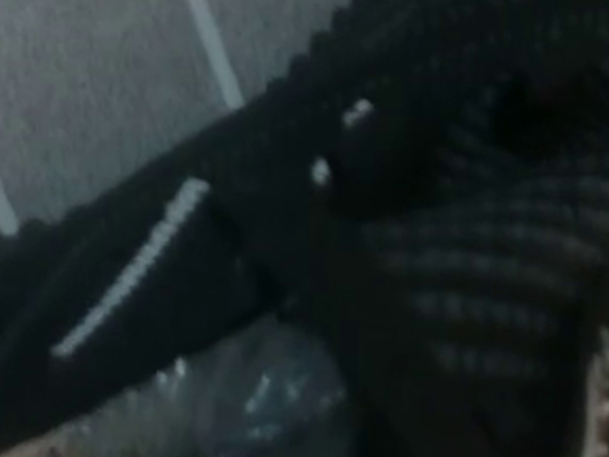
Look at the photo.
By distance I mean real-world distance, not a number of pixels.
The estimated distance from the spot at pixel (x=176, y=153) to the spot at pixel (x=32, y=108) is 2 cm.
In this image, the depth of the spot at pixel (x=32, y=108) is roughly 18 cm.
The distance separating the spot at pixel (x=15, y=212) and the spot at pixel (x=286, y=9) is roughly 5 cm.
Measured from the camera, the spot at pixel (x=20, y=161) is 18 cm away.
